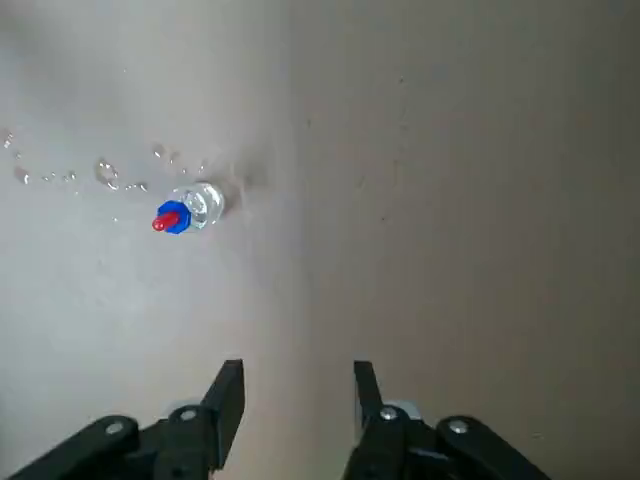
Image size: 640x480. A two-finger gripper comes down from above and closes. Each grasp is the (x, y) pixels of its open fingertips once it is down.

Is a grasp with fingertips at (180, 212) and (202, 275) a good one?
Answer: No

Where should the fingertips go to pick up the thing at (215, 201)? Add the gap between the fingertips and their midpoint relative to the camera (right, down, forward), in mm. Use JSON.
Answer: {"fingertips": [[144, 211], [199, 230]], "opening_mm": 61, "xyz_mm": [-159, -22, 412]}

